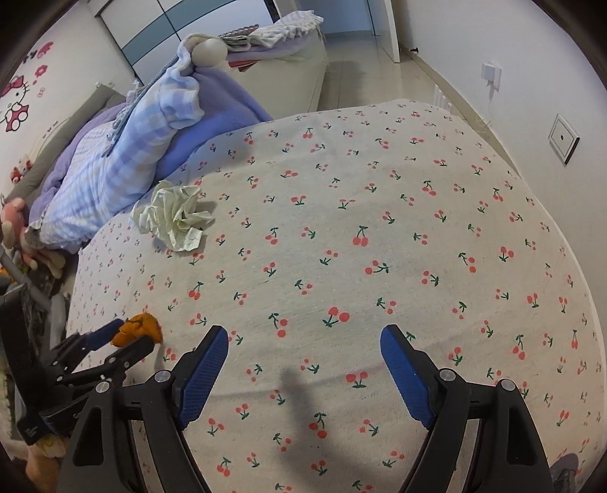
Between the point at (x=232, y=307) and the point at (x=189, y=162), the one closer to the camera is the point at (x=232, y=307).
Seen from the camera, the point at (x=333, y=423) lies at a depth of 5.0 inches.
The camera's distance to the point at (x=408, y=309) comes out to 5.8 inches.
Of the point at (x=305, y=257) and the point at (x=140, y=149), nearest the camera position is the point at (x=305, y=257).
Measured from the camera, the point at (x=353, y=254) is 6.9 inches away.
